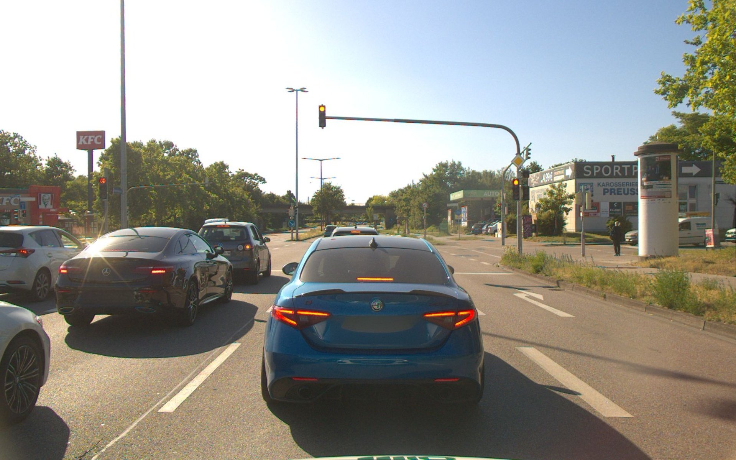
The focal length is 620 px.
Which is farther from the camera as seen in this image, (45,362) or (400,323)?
(45,362)

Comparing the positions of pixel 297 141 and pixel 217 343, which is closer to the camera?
pixel 217 343

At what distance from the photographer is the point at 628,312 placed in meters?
11.6

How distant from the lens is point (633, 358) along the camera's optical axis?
7.52 m

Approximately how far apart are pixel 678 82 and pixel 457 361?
2447cm

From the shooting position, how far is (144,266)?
8.44 m

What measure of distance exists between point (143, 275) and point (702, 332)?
834 centimetres

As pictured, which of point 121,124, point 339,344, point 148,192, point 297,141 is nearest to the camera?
point 339,344

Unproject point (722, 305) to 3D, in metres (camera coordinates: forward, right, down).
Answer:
(10.28, 5.78, 1.25)

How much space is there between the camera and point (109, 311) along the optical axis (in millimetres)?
8379

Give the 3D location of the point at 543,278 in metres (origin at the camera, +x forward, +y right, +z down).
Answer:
(18.58, 5.08, 1.49)

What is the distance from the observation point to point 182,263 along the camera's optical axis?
350 inches

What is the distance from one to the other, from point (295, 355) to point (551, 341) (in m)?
5.08

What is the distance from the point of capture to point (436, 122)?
24773mm

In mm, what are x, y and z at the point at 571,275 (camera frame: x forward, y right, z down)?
(17483, 5583, 1332)

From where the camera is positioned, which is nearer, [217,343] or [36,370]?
[36,370]

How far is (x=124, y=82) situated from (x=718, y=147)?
21.9m

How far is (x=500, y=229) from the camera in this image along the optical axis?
6132 cm

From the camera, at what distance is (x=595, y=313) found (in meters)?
11.5

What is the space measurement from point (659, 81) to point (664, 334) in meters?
19.3

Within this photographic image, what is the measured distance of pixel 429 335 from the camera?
4.57 metres

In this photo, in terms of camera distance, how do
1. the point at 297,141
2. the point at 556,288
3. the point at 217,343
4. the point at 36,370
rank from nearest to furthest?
1. the point at 36,370
2. the point at 217,343
3. the point at 556,288
4. the point at 297,141

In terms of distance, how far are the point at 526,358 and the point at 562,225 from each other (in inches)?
1953
